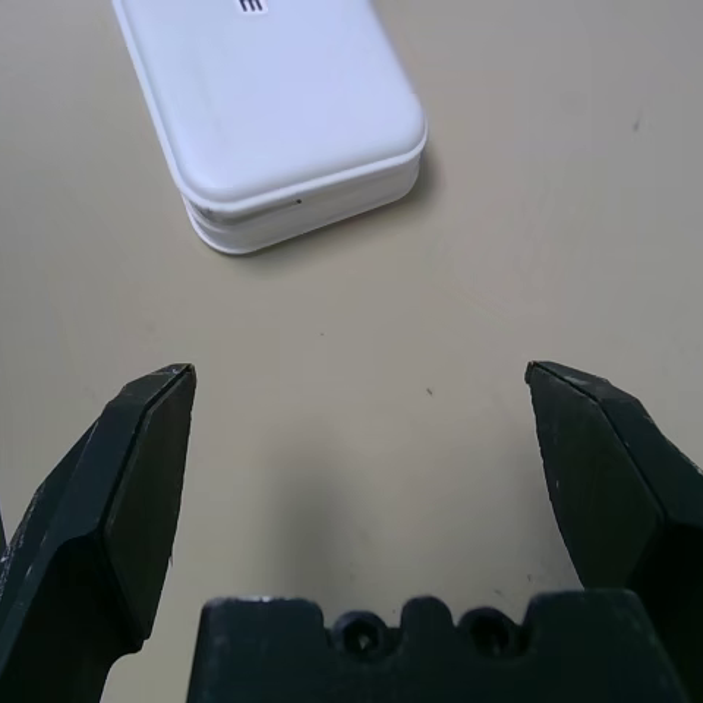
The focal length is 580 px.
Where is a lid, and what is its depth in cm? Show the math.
Location: (283, 98)
Edges: (153, 114), (389, 43)
Size in the image = √((389 - 153)² + (114 - 43)²) = 246 px
True size ≈ 8.5 cm
Depth = focal length · true size / size in the image = 580 · 8.5 / 246 = 20.0 cm
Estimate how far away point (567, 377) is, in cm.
10.6
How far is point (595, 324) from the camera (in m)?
0.19
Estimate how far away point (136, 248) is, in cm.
20.3
